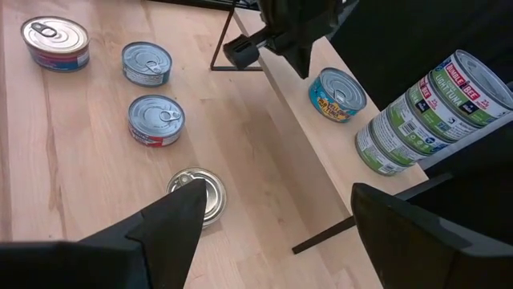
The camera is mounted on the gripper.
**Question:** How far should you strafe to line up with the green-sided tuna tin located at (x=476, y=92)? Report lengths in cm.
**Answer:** right: 20.3 cm

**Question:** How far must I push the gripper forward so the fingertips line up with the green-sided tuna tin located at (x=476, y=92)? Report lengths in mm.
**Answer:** 158 mm

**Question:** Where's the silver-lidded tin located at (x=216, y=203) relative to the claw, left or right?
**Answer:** left

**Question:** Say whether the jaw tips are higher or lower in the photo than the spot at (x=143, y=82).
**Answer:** lower

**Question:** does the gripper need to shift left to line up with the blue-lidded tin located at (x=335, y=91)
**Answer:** no

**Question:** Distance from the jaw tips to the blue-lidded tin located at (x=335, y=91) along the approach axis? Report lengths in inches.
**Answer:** 11.3 in

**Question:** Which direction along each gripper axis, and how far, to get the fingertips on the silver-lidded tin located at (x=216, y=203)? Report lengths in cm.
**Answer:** left: 6.9 cm, then down: 14.6 cm, then forward: 21.5 cm

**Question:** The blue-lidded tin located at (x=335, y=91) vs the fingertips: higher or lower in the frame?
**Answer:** higher

